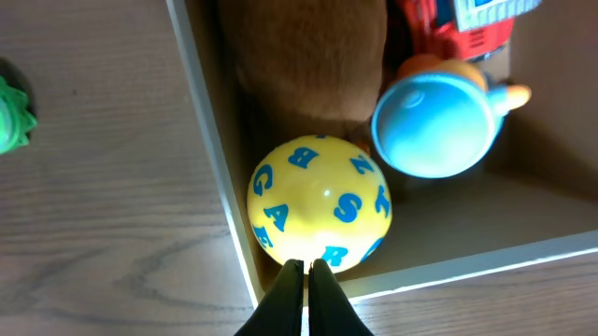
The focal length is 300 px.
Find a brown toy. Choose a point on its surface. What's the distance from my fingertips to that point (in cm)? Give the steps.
Where the fingertips would meet: pixel (298, 275), depth ~ 9.5 cm
Brown toy: pixel (306, 43), depth ~ 12.3 cm
Forward = object depth - fingertip depth = 12.3 - 9.5 = 2.8 cm
Right of the fingertips ~ 0.3 cm
Down from the fingertips ~ -8.5 cm
Straight-line distance = sqrt(forward**2 + right**2 + down**2) = sqrt(2.8**2 + 0.3**2 + (-8.5)**2) = 9.0 cm
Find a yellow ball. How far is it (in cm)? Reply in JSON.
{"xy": [320, 209], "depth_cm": 11.1}
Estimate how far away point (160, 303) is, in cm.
24.2
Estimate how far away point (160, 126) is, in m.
0.204
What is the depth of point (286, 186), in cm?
11.5
